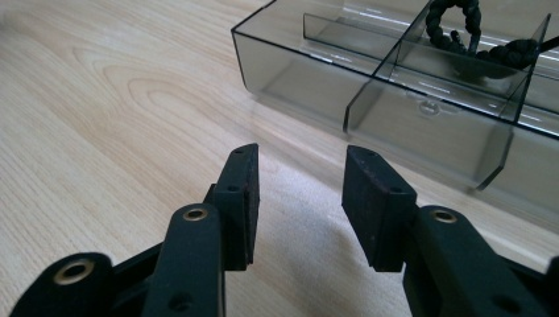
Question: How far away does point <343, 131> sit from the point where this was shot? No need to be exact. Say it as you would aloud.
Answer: fourteen centimetres

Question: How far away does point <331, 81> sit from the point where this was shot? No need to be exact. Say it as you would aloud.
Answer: twelve centimetres

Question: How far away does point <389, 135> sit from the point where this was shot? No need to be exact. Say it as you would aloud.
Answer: thirteen centimetres

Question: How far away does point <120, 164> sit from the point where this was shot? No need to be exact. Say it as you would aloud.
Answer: fifteen centimetres

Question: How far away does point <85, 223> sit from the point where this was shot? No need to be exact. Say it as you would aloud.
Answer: thirteen centimetres

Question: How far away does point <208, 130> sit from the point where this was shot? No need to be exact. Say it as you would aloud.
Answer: sixteen centimetres

